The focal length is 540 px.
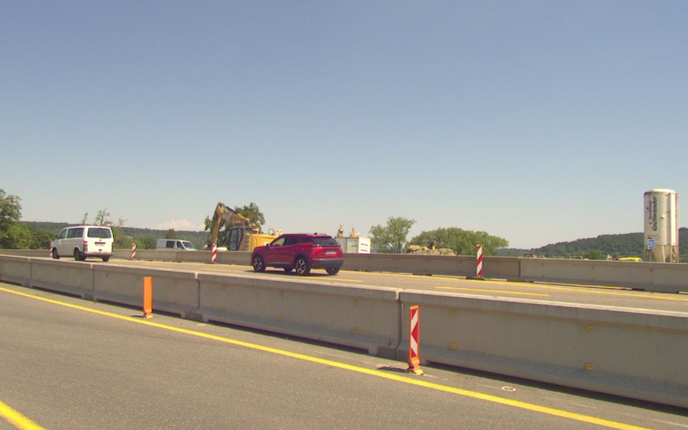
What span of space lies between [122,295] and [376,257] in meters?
13.9

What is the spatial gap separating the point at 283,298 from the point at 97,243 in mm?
23586

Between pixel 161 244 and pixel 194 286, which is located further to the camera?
pixel 161 244

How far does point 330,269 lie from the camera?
1876 cm

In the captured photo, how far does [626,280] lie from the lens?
54.0 ft

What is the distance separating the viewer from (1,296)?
12076 mm

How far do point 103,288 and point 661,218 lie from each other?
182ft

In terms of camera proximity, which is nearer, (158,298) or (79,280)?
(158,298)

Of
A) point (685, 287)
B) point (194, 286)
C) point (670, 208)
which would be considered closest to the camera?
point (194, 286)

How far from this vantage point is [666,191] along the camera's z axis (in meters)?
54.7

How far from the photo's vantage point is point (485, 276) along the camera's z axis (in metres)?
19.4

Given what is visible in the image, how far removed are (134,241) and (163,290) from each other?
31767mm

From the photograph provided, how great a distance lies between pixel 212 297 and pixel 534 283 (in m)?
12.7

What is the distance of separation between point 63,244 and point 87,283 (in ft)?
68.1

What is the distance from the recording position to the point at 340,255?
62.1 feet

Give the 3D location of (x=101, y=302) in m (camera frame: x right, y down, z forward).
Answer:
(-5.29, 1.86, 11.25)

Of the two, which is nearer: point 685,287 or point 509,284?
point 685,287

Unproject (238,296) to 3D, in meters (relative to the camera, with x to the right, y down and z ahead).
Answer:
(-1.65, 1.23, 8.26)

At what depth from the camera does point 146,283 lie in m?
9.10

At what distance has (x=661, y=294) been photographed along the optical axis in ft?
50.1

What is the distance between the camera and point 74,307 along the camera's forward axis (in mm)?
10330

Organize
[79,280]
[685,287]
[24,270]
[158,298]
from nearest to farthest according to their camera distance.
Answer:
[158,298], [79,280], [24,270], [685,287]

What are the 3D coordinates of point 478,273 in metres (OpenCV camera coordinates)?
(4.64, 2.03, 19.60)
